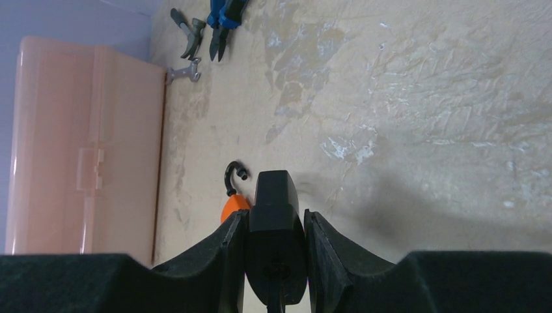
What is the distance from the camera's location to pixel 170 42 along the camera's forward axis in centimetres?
55.2

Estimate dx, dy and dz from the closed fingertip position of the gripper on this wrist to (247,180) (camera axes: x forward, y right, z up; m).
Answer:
(0.142, -0.033, 0.005)

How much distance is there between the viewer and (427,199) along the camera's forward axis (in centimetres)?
14.7

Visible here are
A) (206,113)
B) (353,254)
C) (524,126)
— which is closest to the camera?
(353,254)

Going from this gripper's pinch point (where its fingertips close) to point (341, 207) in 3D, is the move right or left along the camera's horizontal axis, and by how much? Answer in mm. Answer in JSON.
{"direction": "right", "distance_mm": 43}

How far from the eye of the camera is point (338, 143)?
0.197m

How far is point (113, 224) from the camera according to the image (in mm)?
492

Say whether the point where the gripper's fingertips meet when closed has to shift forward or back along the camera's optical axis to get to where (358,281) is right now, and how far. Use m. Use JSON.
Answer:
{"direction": "back", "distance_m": 0.093}

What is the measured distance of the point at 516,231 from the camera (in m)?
0.117

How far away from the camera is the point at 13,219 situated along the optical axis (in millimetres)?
423

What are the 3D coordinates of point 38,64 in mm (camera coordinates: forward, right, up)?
(428, -372, 146)

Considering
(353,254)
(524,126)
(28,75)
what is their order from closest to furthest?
(353,254) < (524,126) < (28,75)

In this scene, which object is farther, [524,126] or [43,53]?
[43,53]

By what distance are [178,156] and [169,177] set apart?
0.056m

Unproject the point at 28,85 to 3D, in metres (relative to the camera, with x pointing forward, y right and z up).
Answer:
(0.424, -0.383, 0.114)

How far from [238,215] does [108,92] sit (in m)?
0.463

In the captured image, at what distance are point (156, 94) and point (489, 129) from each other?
536mm

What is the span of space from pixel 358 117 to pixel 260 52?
147mm

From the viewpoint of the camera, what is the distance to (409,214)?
6.08 inches

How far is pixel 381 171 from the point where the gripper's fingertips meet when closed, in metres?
0.068

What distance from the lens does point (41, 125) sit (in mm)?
433

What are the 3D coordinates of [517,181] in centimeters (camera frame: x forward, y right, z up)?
(11.8, 10.0, -0.9)

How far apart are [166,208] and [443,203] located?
1.544 feet

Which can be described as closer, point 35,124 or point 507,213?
point 507,213

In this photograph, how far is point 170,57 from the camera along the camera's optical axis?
0.540m

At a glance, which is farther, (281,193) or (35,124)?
(35,124)

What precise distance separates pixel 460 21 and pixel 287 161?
5.86 inches
